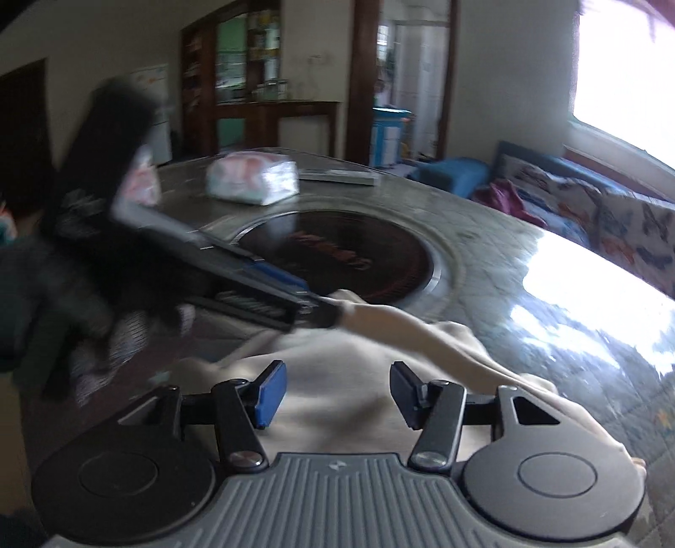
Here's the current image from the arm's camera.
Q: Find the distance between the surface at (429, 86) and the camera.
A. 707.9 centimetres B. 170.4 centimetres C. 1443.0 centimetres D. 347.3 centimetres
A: D.
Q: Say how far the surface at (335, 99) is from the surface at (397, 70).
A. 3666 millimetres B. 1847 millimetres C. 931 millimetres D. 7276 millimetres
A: B.
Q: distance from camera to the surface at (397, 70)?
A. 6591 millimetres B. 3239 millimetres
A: B.
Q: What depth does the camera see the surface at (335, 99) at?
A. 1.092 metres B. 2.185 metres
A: B.
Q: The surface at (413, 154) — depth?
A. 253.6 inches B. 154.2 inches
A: B.
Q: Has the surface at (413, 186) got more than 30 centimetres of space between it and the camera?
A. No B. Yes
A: B.
